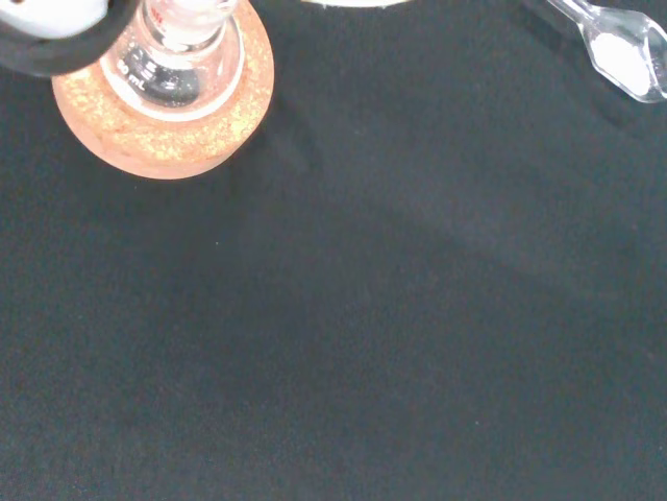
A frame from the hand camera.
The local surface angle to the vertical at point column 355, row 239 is 90 deg.
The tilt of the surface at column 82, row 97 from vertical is 82 deg.
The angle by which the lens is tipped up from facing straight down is 24 deg.
